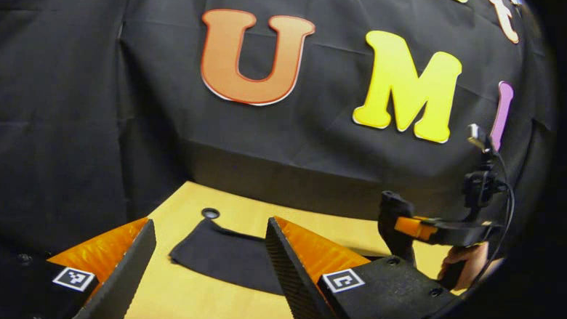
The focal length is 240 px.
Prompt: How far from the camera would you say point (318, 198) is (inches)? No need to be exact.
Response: 28

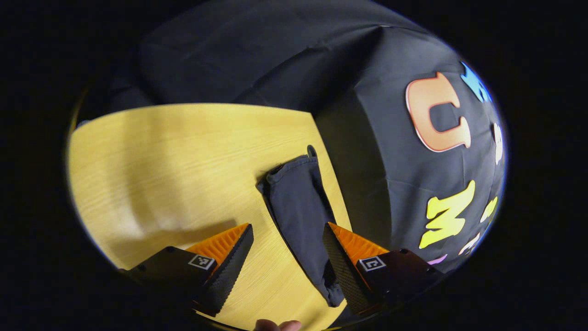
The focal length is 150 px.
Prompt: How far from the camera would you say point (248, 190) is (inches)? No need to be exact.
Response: 8

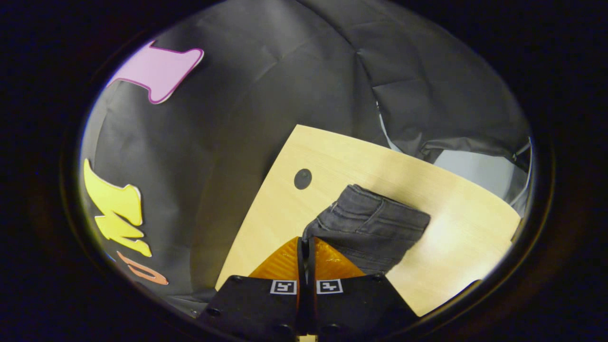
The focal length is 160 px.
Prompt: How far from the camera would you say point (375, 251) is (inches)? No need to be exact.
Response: 6

